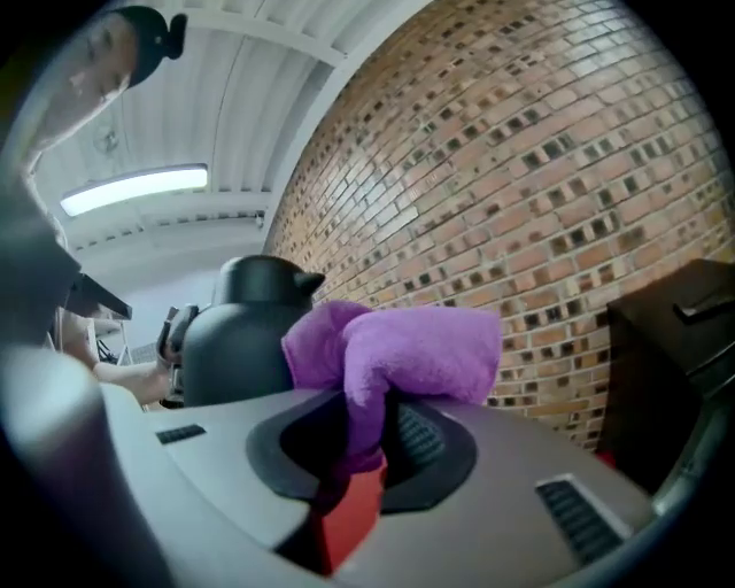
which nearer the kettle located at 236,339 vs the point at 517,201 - The kettle located at 236,339
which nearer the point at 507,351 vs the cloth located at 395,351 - The cloth located at 395,351
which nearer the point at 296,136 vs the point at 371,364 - The point at 371,364
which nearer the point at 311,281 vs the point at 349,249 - The point at 311,281
